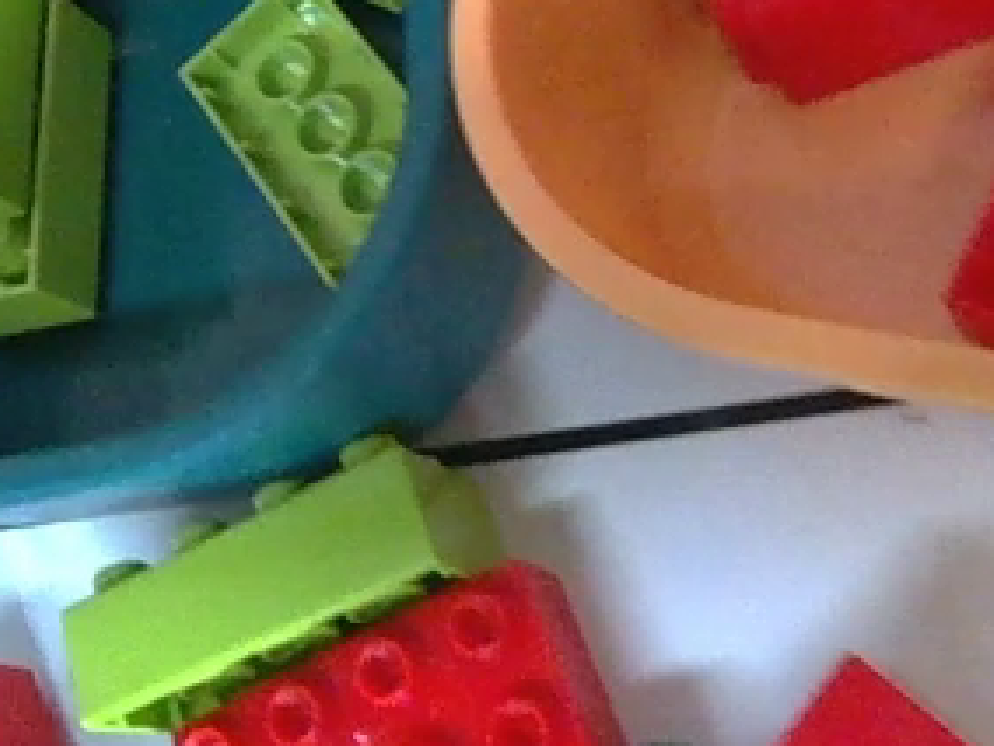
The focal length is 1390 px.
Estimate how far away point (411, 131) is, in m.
0.179
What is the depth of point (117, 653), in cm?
21.1
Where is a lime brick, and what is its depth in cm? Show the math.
Position in the image: (274, 572)
Endpoints: (73, 687), (470, 480)
Apparent size = √((470 - 73)² + (687 - 480)²) = 448 px
Actual size ≈ 6.9 cm
Depth = focal length · actual size / apparent size = 1390 · 6.9 / 448 = 21.4 cm
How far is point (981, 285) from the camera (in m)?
0.185
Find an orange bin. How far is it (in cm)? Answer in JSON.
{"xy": [712, 239], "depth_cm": 22.2}
